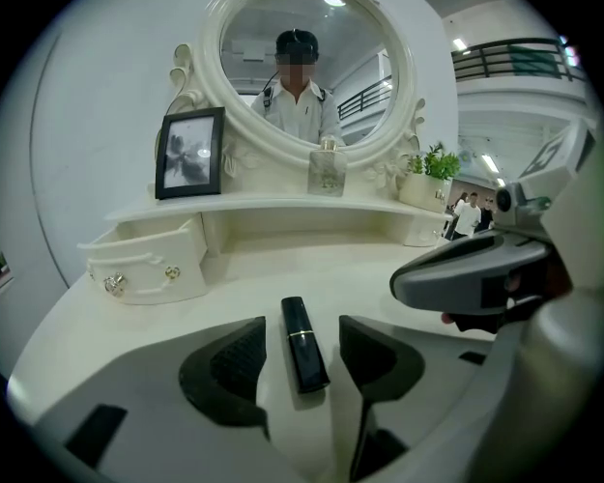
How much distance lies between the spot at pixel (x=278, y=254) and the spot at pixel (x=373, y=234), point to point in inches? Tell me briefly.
approx 10.3in
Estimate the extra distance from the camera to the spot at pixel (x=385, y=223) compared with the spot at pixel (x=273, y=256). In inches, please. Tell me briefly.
Estimated 5.0in.
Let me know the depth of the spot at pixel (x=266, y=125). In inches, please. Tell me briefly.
It's about 8.7in away.
